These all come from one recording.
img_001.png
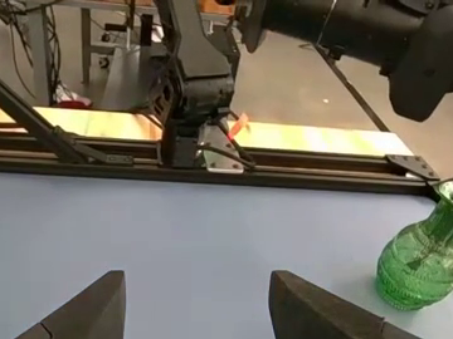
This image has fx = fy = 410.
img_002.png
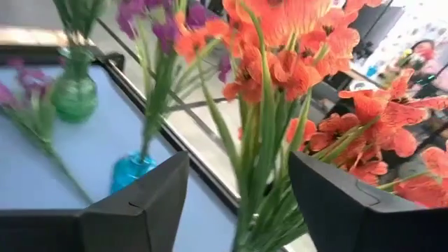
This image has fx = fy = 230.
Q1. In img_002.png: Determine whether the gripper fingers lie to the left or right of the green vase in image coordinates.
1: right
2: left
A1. 1

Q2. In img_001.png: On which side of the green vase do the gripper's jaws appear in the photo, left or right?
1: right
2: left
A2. 2

